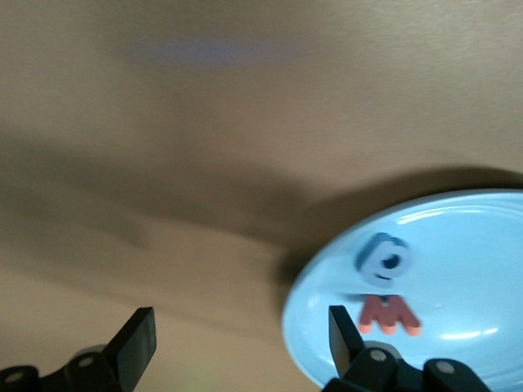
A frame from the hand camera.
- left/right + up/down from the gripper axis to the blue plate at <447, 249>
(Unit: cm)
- 11.4 cm to the right / 2.9 cm up.
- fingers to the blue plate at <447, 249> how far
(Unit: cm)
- Approximately 11.8 cm.
